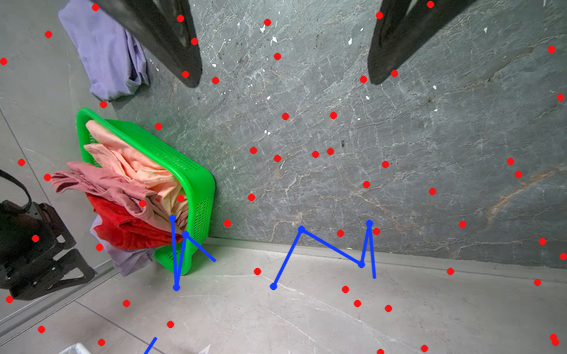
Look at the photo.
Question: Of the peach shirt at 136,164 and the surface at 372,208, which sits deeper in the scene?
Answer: The peach shirt at 136,164

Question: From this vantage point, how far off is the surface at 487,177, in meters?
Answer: 0.236 meters

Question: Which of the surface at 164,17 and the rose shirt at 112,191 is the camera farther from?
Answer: The rose shirt at 112,191

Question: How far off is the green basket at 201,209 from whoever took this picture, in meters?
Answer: 0.402 meters

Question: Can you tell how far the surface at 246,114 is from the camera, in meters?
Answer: 0.358 meters

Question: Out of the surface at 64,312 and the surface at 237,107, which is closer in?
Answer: The surface at 237,107

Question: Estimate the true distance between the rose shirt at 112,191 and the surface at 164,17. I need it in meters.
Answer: 0.408 meters

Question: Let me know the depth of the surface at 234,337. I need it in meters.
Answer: 0.282 meters

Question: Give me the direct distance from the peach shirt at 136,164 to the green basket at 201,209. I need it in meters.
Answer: 0.149 meters

